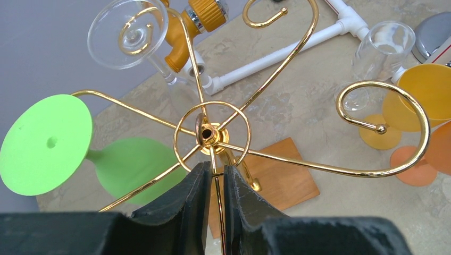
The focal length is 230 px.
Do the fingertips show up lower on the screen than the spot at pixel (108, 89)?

Yes.

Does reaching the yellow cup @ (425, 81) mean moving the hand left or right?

Right.

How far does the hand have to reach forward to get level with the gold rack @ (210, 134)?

About 2.1 centimeters.

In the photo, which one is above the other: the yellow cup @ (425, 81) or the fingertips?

The yellow cup @ (425, 81).

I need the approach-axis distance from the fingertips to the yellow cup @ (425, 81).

About 18.6 centimeters.

